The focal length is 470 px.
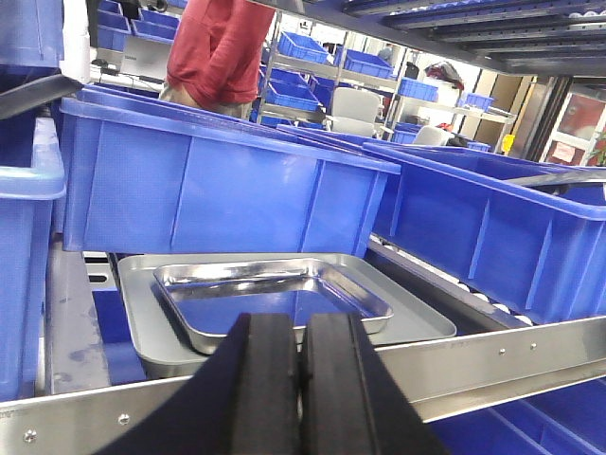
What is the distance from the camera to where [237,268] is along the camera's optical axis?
1.943 ft

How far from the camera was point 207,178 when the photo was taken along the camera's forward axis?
586 mm

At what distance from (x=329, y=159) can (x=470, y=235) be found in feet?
0.848

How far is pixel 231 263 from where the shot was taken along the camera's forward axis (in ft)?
1.970

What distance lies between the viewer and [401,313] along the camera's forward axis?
58.5 cm

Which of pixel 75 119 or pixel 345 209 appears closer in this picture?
pixel 75 119

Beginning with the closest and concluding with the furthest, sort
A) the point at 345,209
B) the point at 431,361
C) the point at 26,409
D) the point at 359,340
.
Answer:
1. the point at 359,340
2. the point at 26,409
3. the point at 431,361
4. the point at 345,209

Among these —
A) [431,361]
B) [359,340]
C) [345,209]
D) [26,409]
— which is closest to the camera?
[359,340]

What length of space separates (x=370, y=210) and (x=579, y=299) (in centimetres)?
30.5

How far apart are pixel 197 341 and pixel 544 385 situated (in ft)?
1.550

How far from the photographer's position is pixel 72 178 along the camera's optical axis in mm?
517

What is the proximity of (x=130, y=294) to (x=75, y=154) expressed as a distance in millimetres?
164

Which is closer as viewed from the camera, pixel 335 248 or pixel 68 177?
pixel 68 177

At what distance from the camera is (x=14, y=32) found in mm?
586

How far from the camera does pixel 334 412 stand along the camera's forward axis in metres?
0.078

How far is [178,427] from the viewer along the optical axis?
7.2 centimetres

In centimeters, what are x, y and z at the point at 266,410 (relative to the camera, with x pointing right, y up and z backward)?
(-0.4, -3.4, -7.8)

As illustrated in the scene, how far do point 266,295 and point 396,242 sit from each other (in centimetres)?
35.3

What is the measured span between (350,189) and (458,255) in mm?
206

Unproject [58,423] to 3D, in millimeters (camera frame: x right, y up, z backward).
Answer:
(-147, -137, -297)

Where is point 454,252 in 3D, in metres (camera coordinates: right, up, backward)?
(0.257, -0.076, -0.748)

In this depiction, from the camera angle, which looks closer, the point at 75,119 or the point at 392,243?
the point at 75,119

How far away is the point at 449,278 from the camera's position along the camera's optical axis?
2.393 feet
